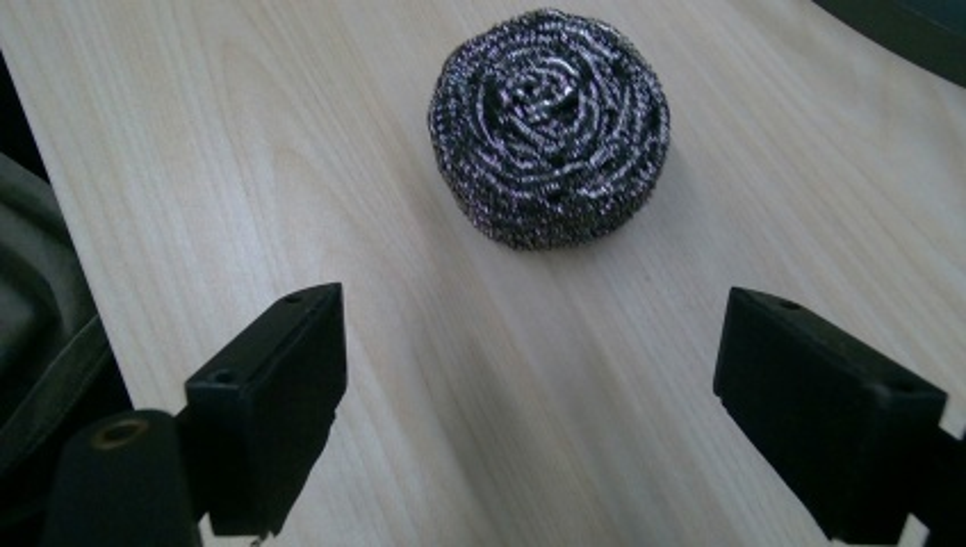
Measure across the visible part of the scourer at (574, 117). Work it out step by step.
Real span ≈ 5.6 cm
Opposite edges: (448, 181), (655, 77)
Span in the image = √((655 - 448)² + (181 - 77)²) = 232 px
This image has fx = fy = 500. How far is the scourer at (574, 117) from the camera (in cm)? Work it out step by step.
Distance = focal length · real span / span in the image = 500 · 5.6 / 232 = 12.1 cm
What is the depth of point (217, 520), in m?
0.066
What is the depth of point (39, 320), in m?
0.233
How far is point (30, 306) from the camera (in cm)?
23.3
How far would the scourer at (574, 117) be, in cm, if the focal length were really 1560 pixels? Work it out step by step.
Distance = focal length · real span / span in the image = 1560 · 5.6 / 232 = 37.7 cm
